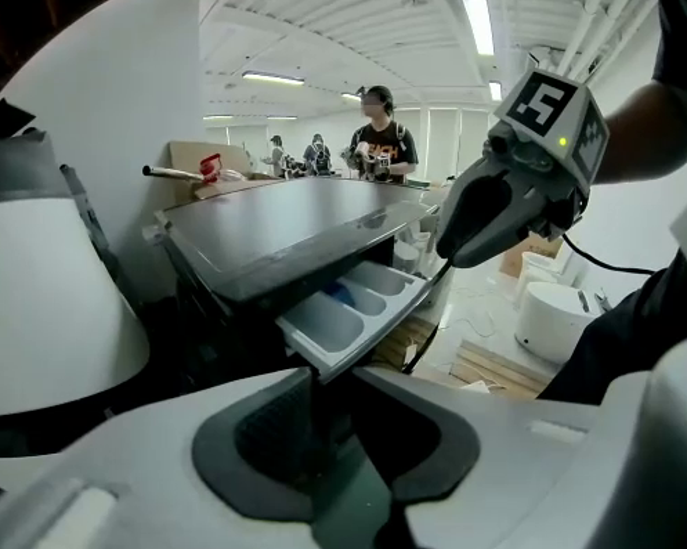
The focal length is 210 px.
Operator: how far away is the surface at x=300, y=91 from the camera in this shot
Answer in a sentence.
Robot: From the viewpoint of this photo, the surface at x=300, y=91 is 12.7 feet away.
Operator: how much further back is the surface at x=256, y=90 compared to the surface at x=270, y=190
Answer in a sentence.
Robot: Relative to the surface at x=270, y=190, the surface at x=256, y=90 is further back by 9.5 feet.
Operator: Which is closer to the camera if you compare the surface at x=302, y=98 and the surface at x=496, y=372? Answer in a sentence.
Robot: In this photo, of the surface at x=302, y=98 and the surface at x=496, y=372, the one closer to the camera is the surface at x=496, y=372.
